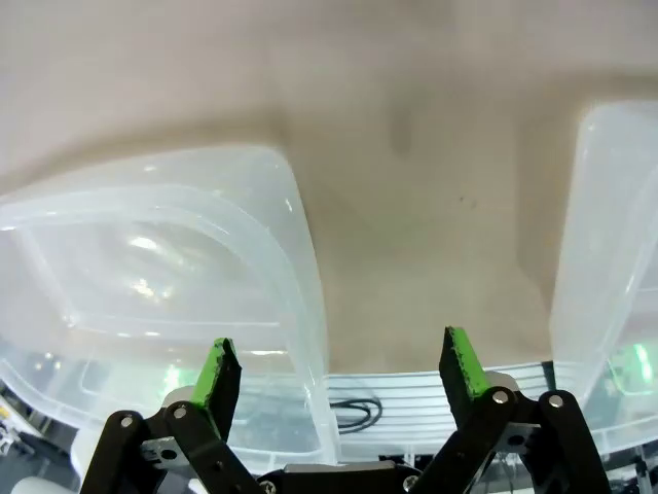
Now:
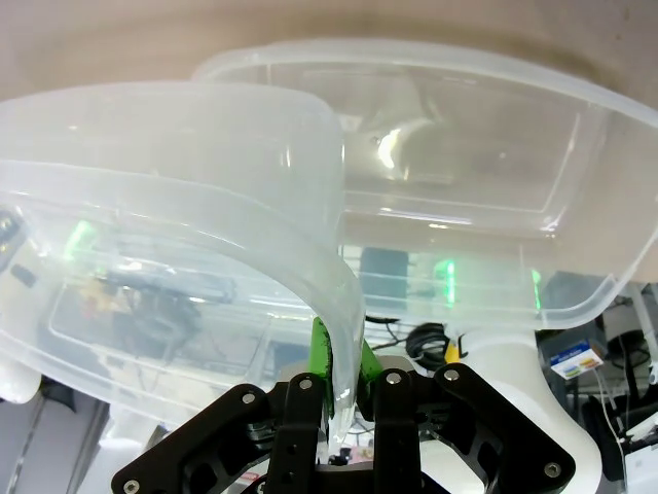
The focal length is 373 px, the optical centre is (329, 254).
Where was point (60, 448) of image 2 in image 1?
out of view
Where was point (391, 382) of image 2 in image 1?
on the gripper
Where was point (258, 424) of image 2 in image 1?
on the gripper
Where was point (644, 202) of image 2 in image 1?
out of view
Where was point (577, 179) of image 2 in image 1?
out of view
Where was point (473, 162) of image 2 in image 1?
out of view
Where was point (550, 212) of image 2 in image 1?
out of view
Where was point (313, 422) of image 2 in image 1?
on the gripper
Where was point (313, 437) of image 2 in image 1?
on the gripper
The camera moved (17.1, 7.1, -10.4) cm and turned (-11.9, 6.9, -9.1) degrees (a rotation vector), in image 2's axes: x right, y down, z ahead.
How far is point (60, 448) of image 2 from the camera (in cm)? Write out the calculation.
Match in image 1: out of view, so can't triangulate
Estimated depth ≈ 220.3 cm
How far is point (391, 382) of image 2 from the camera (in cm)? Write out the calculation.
Match in image 1: it moves with the camera, so can't triangulate
Estimated depth ≈ 10.6 cm
